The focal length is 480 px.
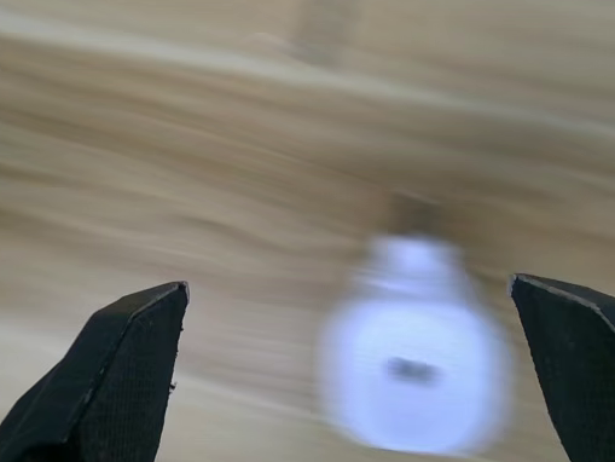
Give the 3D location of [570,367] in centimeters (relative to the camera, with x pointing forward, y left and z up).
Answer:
(8.1, -4.6, -2.4)

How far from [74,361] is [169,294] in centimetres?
3.0

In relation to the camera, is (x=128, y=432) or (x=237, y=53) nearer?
(x=128, y=432)

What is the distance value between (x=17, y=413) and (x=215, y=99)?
153 millimetres

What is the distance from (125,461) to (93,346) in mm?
18

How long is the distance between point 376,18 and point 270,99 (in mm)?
52

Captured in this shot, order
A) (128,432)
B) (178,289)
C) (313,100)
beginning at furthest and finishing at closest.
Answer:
(313,100), (178,289), (128,432)

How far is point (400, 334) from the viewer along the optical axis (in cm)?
14.3

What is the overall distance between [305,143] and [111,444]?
144 millimetres

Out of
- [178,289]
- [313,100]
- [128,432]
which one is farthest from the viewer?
[313,100]

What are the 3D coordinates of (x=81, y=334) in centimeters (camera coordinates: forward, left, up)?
(7.2, 3.5, -1.6)

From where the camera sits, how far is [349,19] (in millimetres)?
188

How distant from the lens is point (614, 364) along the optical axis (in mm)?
69

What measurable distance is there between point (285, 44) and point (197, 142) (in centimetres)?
5.3

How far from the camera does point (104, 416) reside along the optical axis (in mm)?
63

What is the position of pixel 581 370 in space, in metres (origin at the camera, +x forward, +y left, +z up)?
(0.077, -0.046, -0.023)

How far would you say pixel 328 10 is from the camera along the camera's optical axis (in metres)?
0.188

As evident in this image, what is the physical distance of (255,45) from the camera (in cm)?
19.1

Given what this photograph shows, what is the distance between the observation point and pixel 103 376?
0.209ft

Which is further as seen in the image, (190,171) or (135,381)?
(190,171)

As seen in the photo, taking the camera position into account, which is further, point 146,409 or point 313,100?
point 313,100

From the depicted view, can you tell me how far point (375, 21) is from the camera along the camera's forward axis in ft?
0.611

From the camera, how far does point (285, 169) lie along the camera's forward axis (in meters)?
0.191
